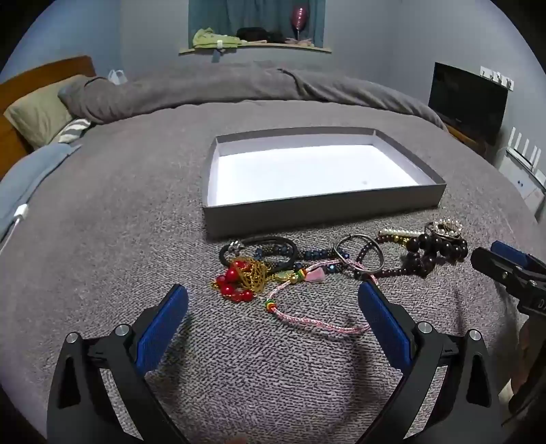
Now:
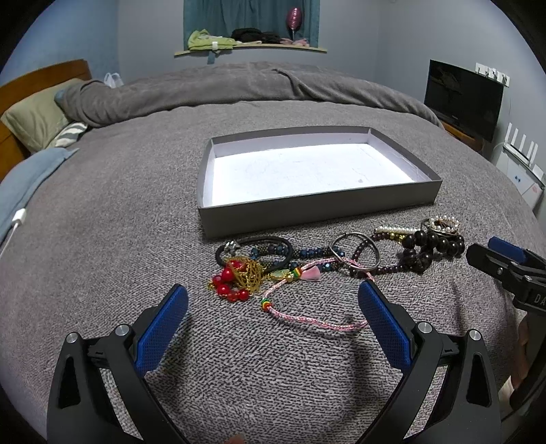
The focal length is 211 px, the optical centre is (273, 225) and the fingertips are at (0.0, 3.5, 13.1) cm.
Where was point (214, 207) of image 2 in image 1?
[219, 206]
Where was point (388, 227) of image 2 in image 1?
[393, 230]
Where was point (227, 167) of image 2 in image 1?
[231, 166]
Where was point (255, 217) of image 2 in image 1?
[259, 217]
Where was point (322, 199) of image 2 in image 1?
[327, 201]
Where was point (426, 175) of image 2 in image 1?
[430, 178]
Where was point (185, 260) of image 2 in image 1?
[188, 259]
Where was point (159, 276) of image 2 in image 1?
[163, 275]
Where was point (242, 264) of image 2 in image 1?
[247, 265]
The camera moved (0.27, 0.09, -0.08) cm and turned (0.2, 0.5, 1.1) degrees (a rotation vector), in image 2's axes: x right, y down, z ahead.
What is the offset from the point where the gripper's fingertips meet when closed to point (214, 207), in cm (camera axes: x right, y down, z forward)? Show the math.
In image 1: (219, 206)
Lens distortion: small
Corrected for the turn = (219, 206) rotated by (-0.2, -0.5, -1.1) degrees = (217, 208)
Shift in x = 217 - 214 = 3 px, too small to triangulate
Depth ≈ 16.6 cm
Right of the camera = (x - centre x) · depth / focal length = (214 - 273) · 16.6 / 211 = -4.6 cm
Down from the camera = (y - centre y) · depth / focal length = (207 - 225) · 16.6 / 211 = -1.4 cm
From the fingertips = (right, down, depth) - fingertips = (-4.6, -1.4, 16.6) - (0.0, 3.5, 13.1) = (-4.6, -4.9, 3.5) cm
Would closing now pinch that exact spot? no
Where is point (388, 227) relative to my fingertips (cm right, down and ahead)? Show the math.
In image 1: (393, 230)
Lens distortion: too large to triangulate
Depth ≈ 18.5 cm
Right of the camera ≈ 11.4 cm
Down from the camera ≈ 0.2 cm
From the fingertips = (right, down, depth) - fingertips = (11.4, 0.2, 18.5) - (0.0, 3.5, 13.1) = (11.4, -3.3, 5.4) cm
Would closing now pinch that exact spot? no
